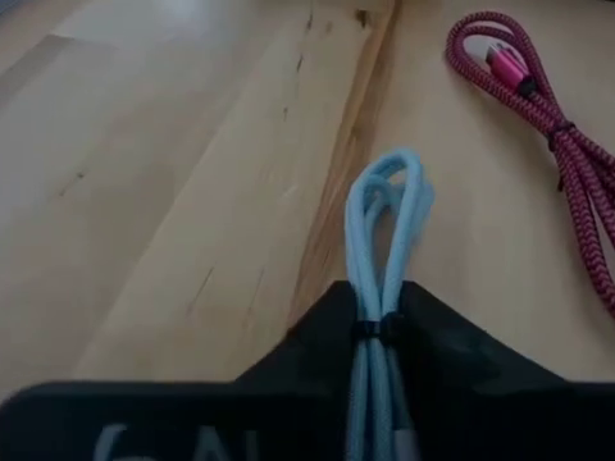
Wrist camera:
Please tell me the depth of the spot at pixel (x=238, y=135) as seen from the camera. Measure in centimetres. 15.4 cm.
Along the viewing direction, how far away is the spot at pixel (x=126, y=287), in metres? It's about 0.120 m away.
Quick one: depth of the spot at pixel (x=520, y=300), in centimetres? The spot at pixel (x=520, y=300) sits about 11.2 cm away.
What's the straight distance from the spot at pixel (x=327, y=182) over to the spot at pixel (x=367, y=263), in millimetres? About 45 mm, straight-line.
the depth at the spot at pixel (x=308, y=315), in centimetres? Roughly 8.4 cm.
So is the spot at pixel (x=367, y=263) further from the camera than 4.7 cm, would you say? Yes.
